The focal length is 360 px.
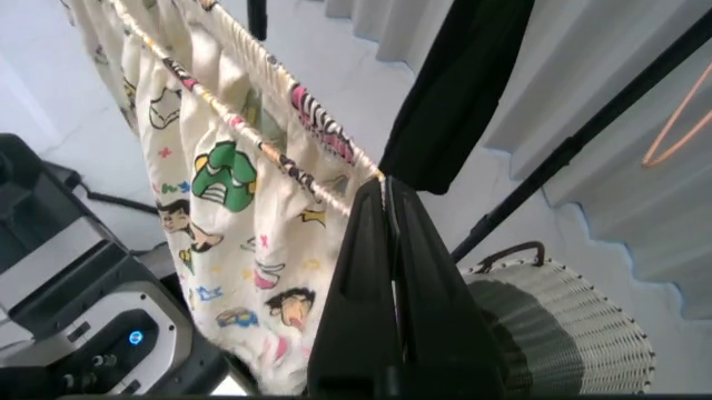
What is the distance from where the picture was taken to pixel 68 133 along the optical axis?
3.720 ft

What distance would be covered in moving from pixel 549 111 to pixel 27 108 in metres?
1.711

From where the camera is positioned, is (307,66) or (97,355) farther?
(307,66)

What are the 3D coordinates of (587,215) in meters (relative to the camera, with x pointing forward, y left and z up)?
(1.332, -0.868, -0.055)

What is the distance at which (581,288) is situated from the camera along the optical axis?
2.413ft

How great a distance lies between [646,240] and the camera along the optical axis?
3.969 ft

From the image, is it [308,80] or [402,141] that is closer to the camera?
[402,141]

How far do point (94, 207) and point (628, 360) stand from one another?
136.7 cm

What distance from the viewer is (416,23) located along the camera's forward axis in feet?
4.808

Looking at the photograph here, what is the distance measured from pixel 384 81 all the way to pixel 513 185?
683 mm

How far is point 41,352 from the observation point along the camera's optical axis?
428 mm

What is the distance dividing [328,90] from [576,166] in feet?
3.159

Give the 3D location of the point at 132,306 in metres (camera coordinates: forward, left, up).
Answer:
(0.475, 0.292, -0.140)

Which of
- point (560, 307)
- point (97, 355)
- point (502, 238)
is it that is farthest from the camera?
point (502, 238)

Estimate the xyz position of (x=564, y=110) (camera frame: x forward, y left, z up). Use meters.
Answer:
(1.170, -0.686, 0.292)

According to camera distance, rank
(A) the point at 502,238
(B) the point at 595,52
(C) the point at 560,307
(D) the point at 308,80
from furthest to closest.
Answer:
(D) the point at 308,80 → (A) the point at 502,238 → (B) the point at 595,52 → (C) the point at 560,307

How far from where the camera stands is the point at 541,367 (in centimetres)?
88.6

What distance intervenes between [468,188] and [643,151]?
53.1 cm

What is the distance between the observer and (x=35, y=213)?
19.26 inches

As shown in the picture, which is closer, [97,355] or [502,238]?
[97,355]

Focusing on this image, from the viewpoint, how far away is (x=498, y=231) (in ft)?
4.230

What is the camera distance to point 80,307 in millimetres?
468

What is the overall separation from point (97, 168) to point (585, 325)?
1377 millimetres
